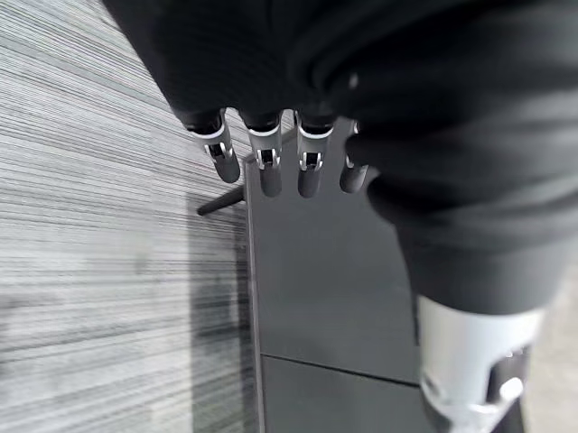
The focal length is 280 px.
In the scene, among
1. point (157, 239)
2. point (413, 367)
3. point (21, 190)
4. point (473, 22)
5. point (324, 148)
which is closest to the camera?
point (473, 22)

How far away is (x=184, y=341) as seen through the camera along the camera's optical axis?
2.057ft

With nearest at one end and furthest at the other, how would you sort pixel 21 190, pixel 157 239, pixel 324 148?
pixel 324 148
pixel 21 190
pixel 157 239

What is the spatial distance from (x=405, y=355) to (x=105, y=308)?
518 mm

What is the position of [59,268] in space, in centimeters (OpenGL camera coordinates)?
(-40.1, -5.7, -48.1)

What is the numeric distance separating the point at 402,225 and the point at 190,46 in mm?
68

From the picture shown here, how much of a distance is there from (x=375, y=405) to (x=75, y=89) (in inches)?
28.98

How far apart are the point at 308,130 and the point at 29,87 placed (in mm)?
619

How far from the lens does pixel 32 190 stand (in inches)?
18.31

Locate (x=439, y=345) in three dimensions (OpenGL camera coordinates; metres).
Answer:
(0.049, -0.037, -0.096)

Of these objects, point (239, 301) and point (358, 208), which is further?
point (239, 301)

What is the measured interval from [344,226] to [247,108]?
34.5 centimetres

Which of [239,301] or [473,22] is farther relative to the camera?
[239,301]

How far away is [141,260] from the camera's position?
576 millimetres

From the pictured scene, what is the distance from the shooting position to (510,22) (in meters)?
0.042

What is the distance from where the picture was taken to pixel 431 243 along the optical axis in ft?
0.237

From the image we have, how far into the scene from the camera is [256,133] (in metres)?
0.137

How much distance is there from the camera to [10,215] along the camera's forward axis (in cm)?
44.3

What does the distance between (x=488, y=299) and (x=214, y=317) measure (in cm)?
68.3

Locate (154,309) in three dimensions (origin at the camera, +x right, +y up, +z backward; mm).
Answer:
(-290, -156, -587)

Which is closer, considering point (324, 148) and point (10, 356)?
point (324, 148)

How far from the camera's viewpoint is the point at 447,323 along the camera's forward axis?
0.088 m

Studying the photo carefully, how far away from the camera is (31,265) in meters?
0.455
